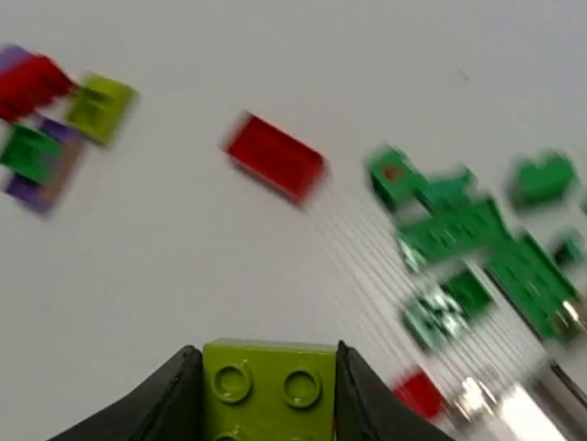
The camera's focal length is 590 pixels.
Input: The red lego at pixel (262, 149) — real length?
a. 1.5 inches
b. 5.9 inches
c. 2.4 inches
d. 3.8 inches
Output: c
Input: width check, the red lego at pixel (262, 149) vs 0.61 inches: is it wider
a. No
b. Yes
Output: b
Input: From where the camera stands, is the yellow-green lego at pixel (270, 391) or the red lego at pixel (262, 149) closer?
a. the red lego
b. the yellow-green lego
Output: b
